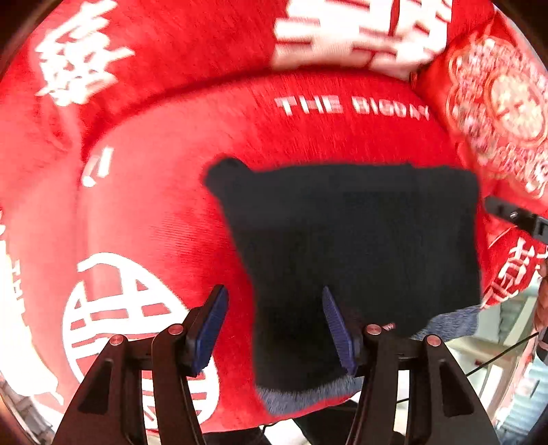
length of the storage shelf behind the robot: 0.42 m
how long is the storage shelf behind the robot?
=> the storage shelf is 0.42 m long.
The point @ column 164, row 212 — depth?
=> Around 213 mm.
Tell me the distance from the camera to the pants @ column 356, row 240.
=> Approximately 160 mm.
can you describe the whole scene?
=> a dark garment with greyish cuffs is spread out on glossy red fabric printed with white characters and patterns. a black two-fingered gripper reaches in from the bottom, and part of another dark gripper or tool shows at the right edge. some pale surfaces and a dark cable can be seen near the lower right.
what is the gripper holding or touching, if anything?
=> nothing clearly in its grip
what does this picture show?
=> a dark piece of clothing that looks like a pair of shorts or pants lies on shiny red fabric with white lettering, with black robot grippers in view.
